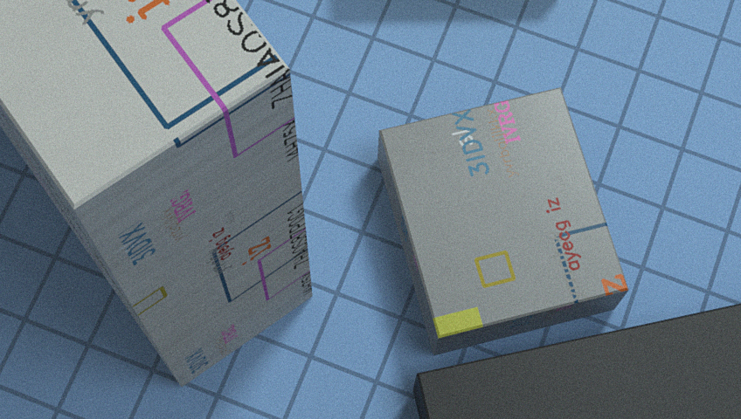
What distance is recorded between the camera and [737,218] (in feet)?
1.737

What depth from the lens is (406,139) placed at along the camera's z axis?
1.658ft

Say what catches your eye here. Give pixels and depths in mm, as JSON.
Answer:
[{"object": "box", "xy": [499, 221], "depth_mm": 495}]

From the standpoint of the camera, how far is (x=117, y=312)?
0.513 m

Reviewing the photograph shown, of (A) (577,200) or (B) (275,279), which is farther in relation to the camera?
(A) (577,200)

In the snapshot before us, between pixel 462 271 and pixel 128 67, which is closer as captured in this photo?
pixel 128 67

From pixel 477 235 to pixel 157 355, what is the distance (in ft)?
0.431

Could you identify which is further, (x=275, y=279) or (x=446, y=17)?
(x=446, y=17)

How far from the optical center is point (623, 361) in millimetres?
477

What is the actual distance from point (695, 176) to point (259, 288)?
19.1cm

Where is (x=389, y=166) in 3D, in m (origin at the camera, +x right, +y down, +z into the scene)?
(0.007, -0.016, 0.503)

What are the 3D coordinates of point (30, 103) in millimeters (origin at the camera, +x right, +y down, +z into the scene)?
(-81, -25, 314)

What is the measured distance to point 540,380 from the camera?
1.555 feet

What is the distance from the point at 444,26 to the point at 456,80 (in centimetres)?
2.5

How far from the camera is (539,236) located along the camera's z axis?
494 millimetres

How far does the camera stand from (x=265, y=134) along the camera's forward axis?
1.127 feet

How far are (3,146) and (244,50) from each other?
24.6 centimetres

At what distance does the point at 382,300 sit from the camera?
20.32 inches
